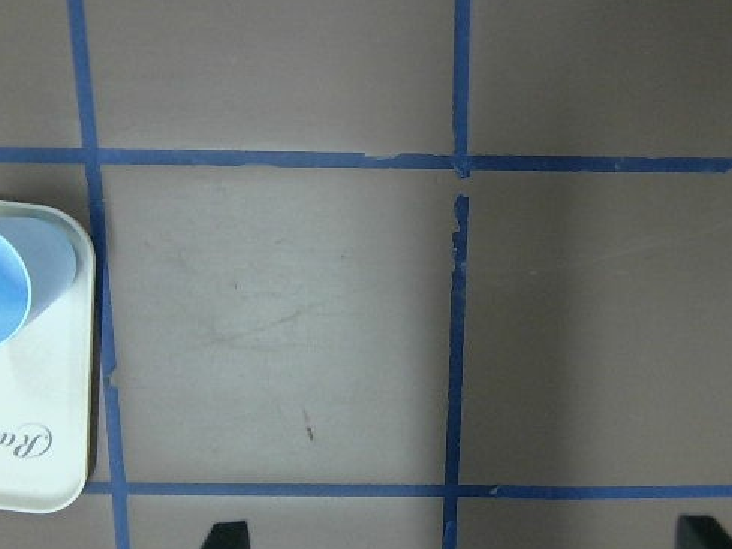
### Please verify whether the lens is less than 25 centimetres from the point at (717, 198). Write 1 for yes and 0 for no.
0

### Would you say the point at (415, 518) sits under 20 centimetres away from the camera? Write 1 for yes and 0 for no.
0

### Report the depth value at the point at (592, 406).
~48.7 centimetres

